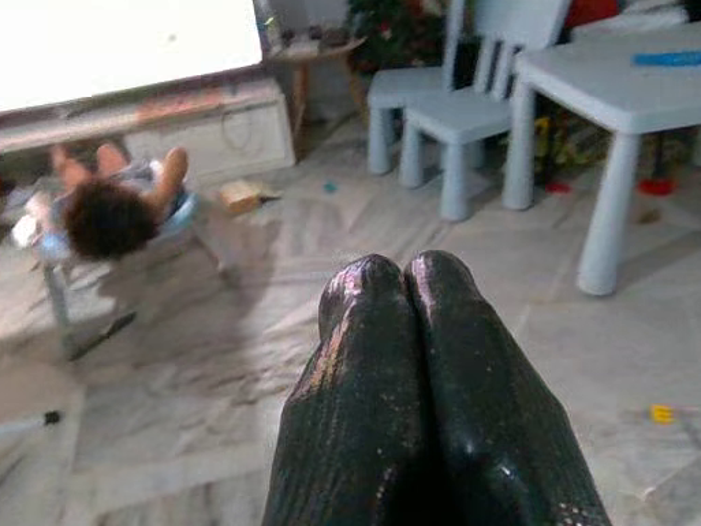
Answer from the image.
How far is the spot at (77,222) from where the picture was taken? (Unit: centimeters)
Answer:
About 116.7 centimeters.
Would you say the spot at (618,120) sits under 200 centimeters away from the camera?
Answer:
yes
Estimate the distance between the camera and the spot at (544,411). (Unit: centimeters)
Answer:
The spot at (544,411) sits about 6.3 centimeters away.
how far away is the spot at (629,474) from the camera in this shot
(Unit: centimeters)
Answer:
Somewhere near 96.5 centimeters.
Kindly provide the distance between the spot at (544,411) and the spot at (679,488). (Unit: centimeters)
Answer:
That's roughly 108.6 centimeters.
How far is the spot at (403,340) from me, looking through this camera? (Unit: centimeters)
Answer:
Estimated at 7.1 centimeters.
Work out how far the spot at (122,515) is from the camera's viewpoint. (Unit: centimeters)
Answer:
101.2 centimeters.
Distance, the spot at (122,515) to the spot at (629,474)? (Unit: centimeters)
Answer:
Straight line: 89.2 centimeters.
